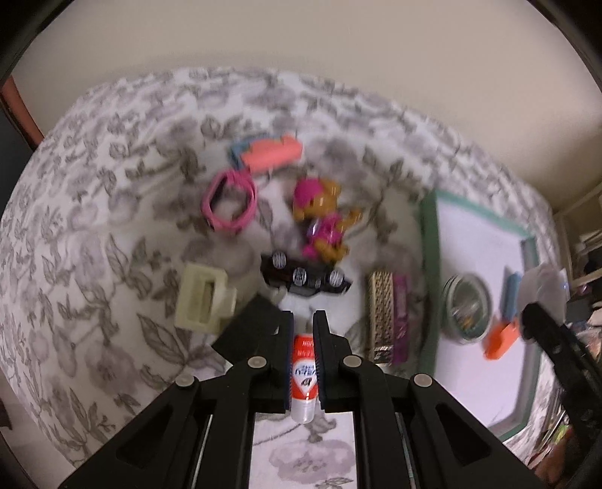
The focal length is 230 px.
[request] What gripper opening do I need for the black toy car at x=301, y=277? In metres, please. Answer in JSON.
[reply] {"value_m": 0.026}
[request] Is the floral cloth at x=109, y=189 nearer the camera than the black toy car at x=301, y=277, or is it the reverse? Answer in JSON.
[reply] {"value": "black toy car"}
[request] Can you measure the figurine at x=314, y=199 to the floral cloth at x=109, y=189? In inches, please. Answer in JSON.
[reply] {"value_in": 10.0}
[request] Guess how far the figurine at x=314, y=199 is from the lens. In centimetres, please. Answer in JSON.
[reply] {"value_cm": 18.7}
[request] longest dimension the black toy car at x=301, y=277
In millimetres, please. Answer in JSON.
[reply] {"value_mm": 68}
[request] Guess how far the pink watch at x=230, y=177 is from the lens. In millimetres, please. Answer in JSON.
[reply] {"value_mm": 212}
